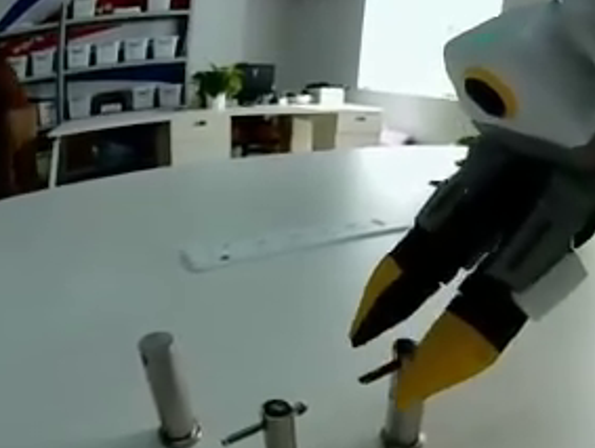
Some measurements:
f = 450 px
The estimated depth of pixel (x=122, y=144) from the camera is 4.588 m.
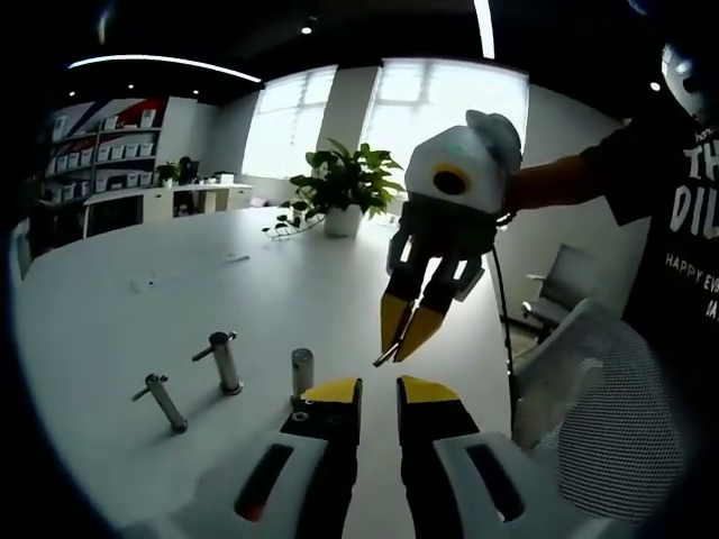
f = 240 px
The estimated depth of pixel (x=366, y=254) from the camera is 0.718 m.
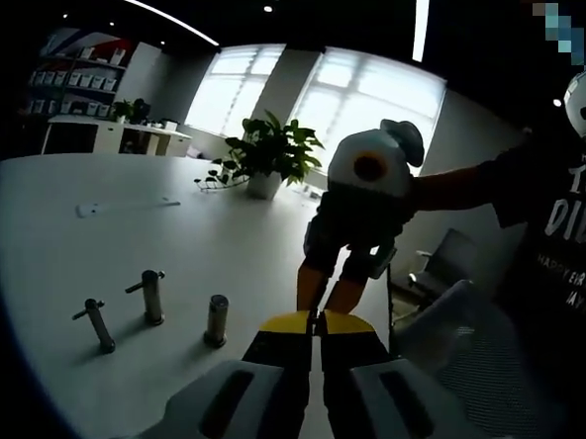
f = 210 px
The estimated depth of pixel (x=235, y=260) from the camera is 0.373 m.
